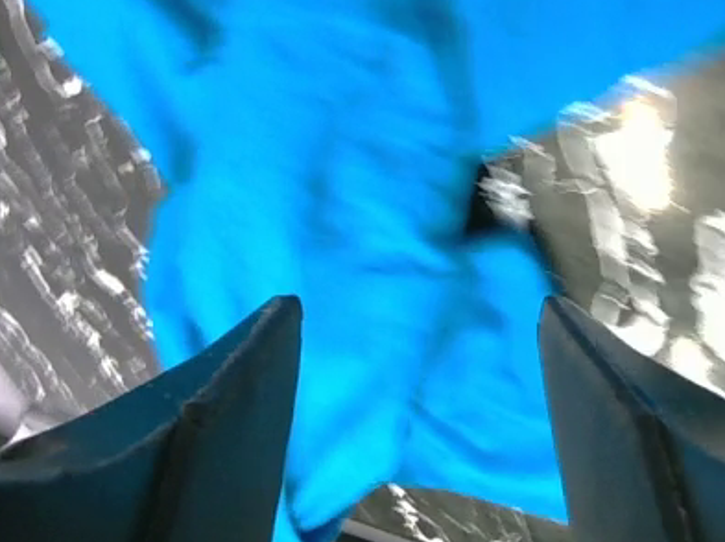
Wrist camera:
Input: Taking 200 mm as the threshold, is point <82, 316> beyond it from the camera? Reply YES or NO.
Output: YES.
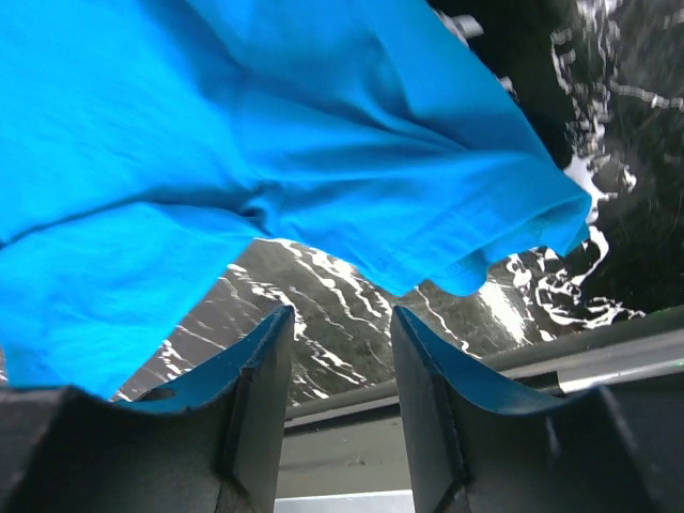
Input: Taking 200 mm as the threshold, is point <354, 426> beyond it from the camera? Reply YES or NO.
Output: YES.
